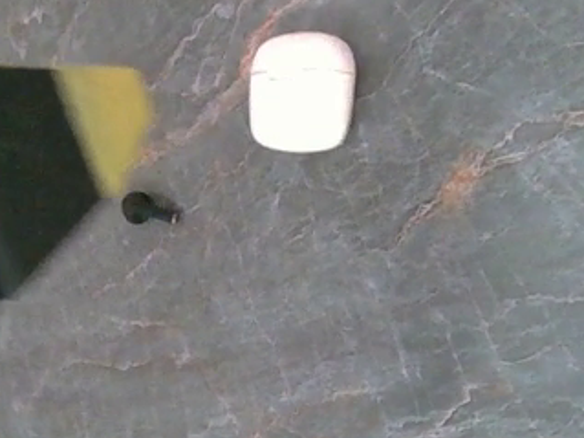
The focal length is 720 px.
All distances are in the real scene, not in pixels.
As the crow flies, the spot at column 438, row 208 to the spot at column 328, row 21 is 9.0 centimeters.
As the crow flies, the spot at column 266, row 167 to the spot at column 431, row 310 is 9.5 centimeters.
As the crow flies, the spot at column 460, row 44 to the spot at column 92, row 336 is 24.2 centimeters.
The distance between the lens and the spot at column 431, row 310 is 26.5 centimeters.
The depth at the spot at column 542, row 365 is 24.1 centimeters.
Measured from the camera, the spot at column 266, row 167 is 31.1 centimeters away.
